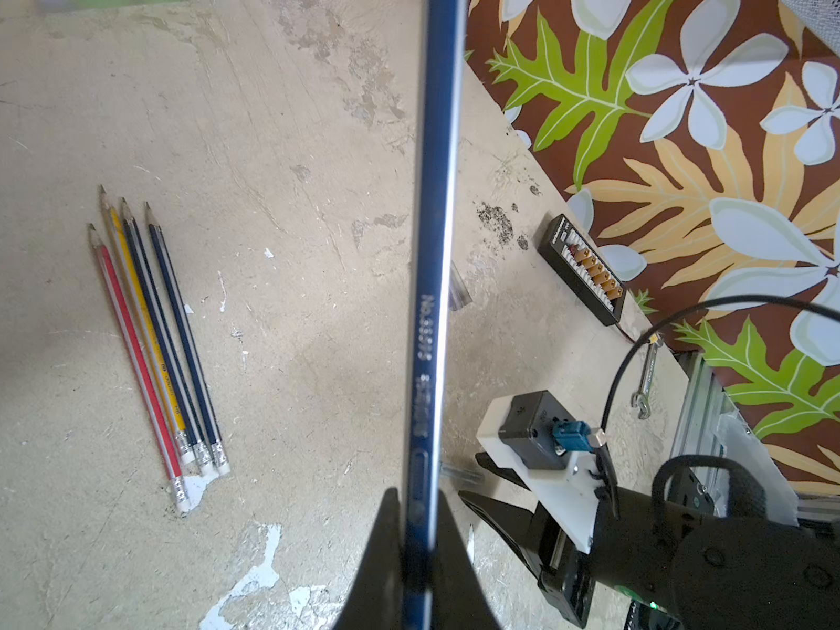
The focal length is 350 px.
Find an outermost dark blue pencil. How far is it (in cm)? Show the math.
Pixel: (206, 410)
Edges: (149, 207), (224, 473)
Size in pixels = sqrt((224 - 149)^2 + (473 - 207)^2) = 276 px
Physical size: about 18.5 cm
Depth = focal length * physical size / size in pixels = 350 * 18.5 / 276 = 23.5 cm
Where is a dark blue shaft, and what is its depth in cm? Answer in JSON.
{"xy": [430, 375], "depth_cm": 6.3}
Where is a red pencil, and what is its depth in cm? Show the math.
Pixel: (122, 313)
Edges: (93, 226), (187, 511)
Size in pixels = sqrt((187 - 93)^2 + (511 - 226)^2) = 300 px
Physical size: about 18.5 cm
Depth = focal length * physical size / size in pixels = 350 * 18.5 / 300 = 21.6 cm
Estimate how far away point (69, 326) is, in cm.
21.7
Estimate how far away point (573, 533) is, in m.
0.216
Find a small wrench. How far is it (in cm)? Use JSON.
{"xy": [640, 399], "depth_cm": 46.8}
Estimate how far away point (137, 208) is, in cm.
25.4
